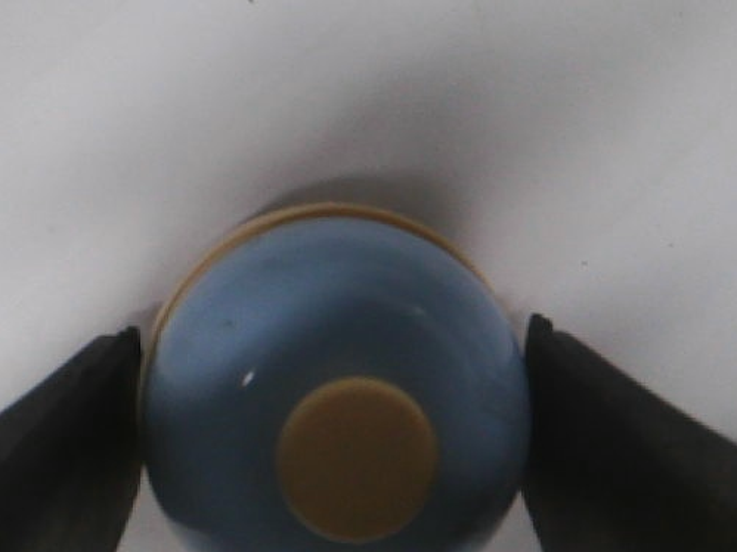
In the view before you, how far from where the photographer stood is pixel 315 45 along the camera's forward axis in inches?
5.34

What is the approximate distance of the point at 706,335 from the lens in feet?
0.477

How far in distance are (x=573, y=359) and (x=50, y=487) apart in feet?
0.226

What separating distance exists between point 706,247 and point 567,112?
3.7cm

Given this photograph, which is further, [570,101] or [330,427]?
[570,101]

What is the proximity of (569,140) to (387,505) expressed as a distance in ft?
0.267

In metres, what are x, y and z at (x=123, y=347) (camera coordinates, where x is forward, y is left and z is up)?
(0.109, 0.037, -0.011)

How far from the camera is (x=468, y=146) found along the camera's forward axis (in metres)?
0.139

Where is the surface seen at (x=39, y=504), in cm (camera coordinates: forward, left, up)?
(8.2, 3.7, -2.5)

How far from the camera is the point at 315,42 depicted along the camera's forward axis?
5.34 inches

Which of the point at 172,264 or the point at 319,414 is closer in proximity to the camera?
the point at 319,414

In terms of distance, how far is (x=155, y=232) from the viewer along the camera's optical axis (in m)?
0.133

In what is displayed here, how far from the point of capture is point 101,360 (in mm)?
102

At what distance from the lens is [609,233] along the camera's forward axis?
14.3 cm

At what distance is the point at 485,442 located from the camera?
99 millimetres

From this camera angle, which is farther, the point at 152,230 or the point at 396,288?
the point at 152,230

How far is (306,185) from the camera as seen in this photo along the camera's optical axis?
0.447 ft

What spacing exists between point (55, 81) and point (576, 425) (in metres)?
0.107

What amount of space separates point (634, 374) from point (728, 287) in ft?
0.083

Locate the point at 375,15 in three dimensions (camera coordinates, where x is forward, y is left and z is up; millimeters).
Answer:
(137, -1, 50)

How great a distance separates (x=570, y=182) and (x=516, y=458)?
0.200ft
